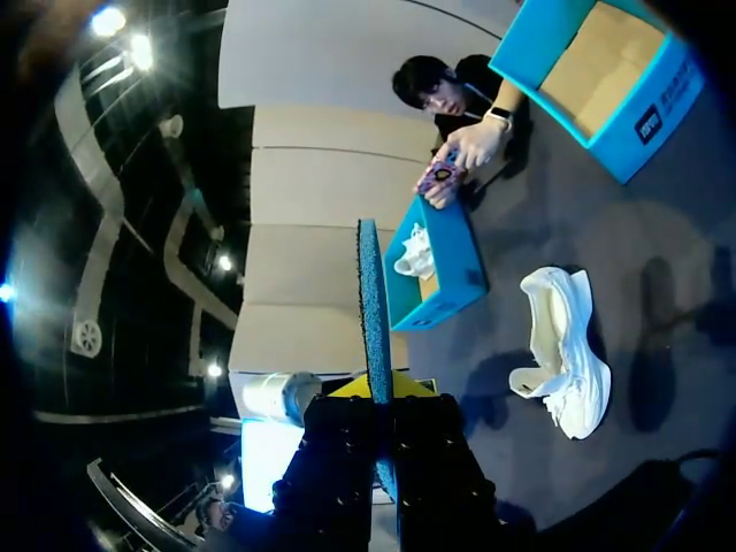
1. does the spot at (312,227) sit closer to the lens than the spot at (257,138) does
No.
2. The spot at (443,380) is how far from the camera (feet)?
2.5
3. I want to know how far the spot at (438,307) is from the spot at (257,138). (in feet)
7.3
